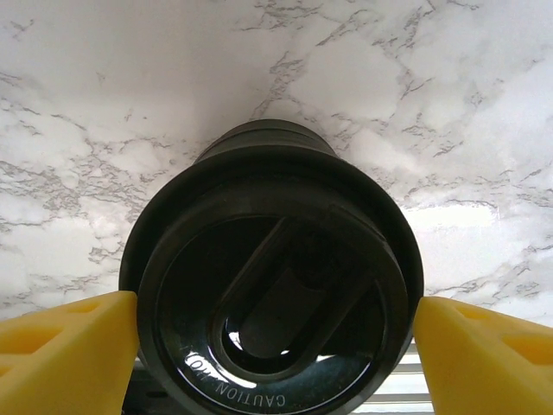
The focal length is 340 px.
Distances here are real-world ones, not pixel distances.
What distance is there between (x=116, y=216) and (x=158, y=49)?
0.336ft

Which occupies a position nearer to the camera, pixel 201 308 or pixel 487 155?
pixel 201 308

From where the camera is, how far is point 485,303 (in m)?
0.23

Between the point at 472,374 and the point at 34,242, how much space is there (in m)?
0.25

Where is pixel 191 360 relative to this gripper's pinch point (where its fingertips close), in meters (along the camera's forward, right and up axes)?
(0.001, -0.025, -0.014)

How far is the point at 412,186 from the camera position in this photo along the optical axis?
198 mm

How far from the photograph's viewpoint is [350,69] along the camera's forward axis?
6.98 inches

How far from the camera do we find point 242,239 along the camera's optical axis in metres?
0.09

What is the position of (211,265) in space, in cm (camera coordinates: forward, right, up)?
(9.0, -1.7, -1.6)

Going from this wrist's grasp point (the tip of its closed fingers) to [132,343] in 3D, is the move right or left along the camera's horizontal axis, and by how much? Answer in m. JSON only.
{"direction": "left", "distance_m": 0.040}

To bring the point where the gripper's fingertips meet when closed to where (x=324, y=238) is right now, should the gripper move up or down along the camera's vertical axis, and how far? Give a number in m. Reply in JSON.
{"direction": "up", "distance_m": 0.021}

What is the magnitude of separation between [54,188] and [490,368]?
0.753 ft

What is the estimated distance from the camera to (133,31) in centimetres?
17.4

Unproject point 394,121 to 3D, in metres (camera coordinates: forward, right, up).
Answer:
(0.186, 0.066, 0.047)

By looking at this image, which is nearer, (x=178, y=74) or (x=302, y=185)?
(x=302, y=185)

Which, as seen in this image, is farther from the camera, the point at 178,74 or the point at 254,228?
the point at 178,74

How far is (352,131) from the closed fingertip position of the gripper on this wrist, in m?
0.12

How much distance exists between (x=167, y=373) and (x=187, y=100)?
140 mm

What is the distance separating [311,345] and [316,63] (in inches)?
5.54

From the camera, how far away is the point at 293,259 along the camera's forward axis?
8.9 centimetres

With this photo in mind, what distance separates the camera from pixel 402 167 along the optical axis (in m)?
0.20

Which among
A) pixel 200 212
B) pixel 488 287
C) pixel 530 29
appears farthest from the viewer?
pixel 488 287

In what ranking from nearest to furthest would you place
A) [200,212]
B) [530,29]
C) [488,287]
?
[200,212] < [530,29] < [488,287]

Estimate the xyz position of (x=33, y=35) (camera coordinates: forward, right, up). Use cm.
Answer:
(17.6, -12.7, 8.9)

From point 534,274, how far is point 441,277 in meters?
0.06

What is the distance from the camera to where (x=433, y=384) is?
85 millimetres

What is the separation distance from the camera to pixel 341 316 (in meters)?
0.09
